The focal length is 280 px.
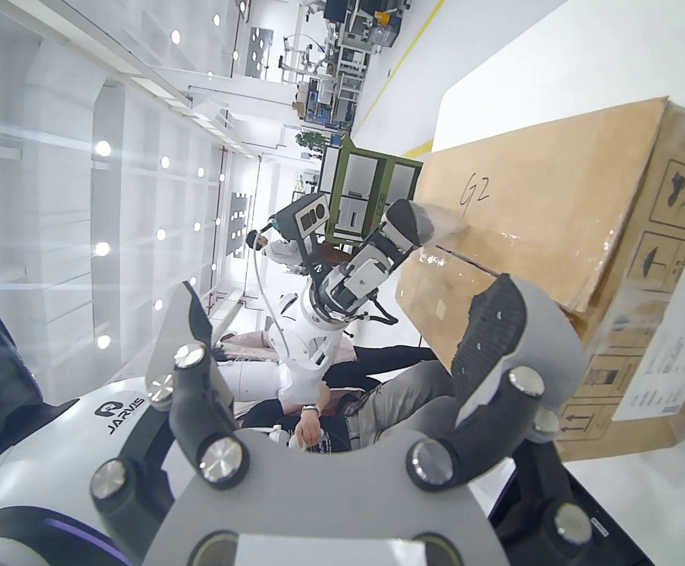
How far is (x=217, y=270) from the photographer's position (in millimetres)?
6949

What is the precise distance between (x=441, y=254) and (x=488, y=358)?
0.27 m

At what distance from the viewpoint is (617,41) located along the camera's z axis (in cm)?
26.8

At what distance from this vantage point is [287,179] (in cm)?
674.8

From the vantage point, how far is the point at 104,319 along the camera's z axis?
14.256 ft

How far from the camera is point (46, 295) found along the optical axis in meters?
3.50

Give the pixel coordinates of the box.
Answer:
[561, 204]

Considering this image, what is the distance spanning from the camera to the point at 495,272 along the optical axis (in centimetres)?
23.7

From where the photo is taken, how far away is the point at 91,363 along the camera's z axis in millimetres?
4059

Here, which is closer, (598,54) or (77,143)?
(598,54)

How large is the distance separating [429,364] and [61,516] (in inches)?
38.85

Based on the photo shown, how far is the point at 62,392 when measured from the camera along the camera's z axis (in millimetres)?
3638

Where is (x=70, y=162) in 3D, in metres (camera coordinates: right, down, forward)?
(-3.721, -1.640, 3.450)

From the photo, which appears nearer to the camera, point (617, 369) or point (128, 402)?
point (617, 369)

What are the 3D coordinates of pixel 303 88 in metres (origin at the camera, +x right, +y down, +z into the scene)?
(-0.859, -4.064, 5.528)

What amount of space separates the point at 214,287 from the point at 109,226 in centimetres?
286.2

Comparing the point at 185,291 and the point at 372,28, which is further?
the point at 372,28

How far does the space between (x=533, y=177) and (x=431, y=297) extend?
0.596 ft
